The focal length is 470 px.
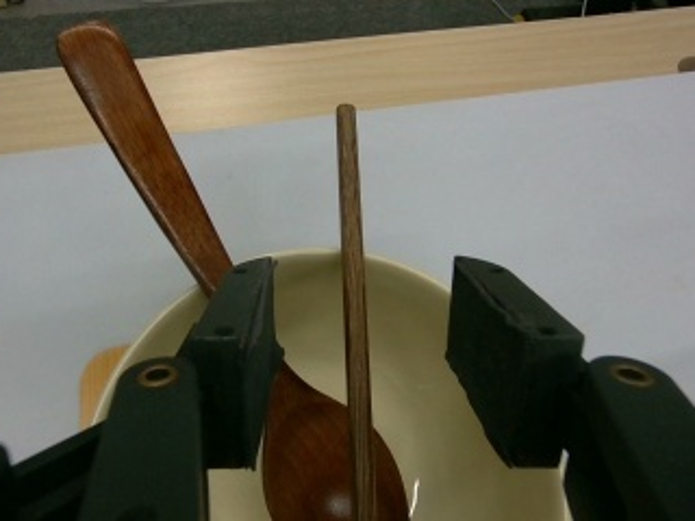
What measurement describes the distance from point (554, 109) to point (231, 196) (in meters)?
0.206

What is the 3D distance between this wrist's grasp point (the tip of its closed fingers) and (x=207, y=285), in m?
0.046

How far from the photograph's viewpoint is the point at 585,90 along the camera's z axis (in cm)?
30.9

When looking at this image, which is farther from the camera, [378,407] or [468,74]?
[468,74]

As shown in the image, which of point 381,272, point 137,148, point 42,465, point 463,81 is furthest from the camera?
point 463,81

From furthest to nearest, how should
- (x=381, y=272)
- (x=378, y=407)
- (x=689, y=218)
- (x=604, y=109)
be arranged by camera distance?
1. (x=604, y=109)
2. (x=689, y=218)
3. (x=378, y=407)
4. (x=381, y=272)

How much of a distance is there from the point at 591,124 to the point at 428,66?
114 millimetres

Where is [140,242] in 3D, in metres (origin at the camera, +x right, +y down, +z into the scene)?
(-0.097, -0.009, 0.214)

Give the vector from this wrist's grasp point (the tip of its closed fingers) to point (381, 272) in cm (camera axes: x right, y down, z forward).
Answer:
(0.6, -0.4, 3.4)

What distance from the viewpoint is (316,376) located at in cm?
17.2

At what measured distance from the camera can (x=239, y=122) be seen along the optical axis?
283mm

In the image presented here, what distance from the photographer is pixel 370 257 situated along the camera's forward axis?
0.146 meters

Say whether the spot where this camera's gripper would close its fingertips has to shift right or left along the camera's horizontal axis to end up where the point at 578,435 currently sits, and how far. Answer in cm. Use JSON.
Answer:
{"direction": "right", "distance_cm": 3.0}

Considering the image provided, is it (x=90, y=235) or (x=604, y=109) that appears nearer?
(x=90, y=235)

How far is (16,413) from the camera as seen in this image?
0.172 m

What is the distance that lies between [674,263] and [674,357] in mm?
54

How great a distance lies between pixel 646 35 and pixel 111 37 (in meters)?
0.425

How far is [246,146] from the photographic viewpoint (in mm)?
251

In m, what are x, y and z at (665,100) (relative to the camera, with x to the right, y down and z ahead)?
(0.207, -0.104, 0.315)

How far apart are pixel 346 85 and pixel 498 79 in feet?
0.363

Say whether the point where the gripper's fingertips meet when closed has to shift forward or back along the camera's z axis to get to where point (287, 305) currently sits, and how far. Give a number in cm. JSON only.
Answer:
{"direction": "forward", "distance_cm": 4.0}

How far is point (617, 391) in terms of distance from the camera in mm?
65

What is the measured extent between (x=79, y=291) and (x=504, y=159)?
0.750ft

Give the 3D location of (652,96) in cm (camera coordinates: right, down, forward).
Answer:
(19.8, -10.7, 31.4)

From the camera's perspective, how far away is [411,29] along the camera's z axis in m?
1.436

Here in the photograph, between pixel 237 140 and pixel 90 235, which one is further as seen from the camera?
pixel 237 140

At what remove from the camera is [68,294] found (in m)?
0.198
